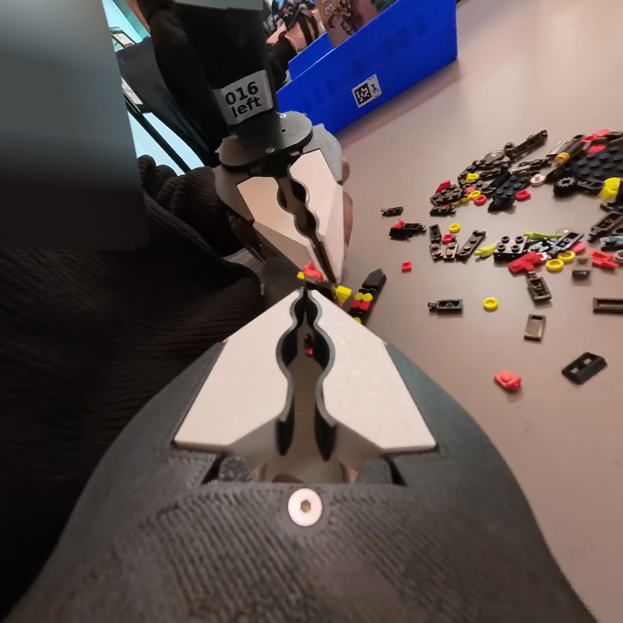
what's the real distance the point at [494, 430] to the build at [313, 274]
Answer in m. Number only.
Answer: 0.126
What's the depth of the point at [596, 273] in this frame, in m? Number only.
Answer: 0.165
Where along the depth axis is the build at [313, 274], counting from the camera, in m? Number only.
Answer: 0.151
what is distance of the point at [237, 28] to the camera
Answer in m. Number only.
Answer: 0.161
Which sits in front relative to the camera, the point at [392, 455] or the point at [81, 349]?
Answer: point at [392, 455]
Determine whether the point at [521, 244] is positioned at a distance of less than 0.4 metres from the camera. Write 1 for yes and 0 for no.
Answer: 1
